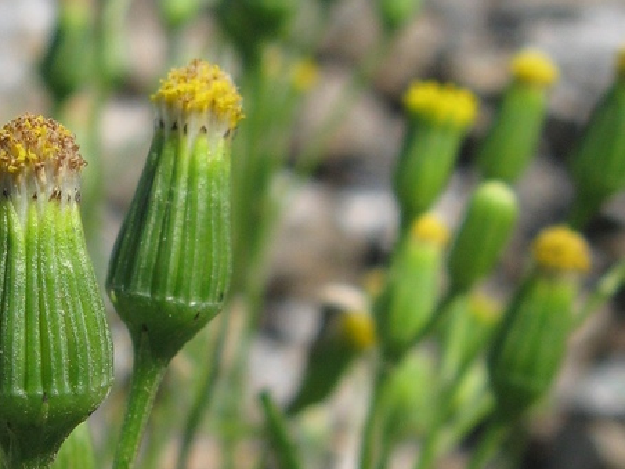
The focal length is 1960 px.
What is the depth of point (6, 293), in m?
0.07
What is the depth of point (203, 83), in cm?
8.3
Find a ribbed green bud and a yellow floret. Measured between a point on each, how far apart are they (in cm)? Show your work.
Ribbed green bud: at (29, 298), depth: about 7.5 cm
Yellow floret: at (29, 148), depth: about 7.4 cm
Gap in the image plane: about 0.6 cm
Depth gap = 7.5 - 7.4 = 0.1 cm
Distance = sqrt(gap in the image plane^2 + depth gap^2) = sqrt(0.6^2 + 0.1^2) = 0.6 cm
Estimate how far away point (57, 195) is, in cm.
7.4
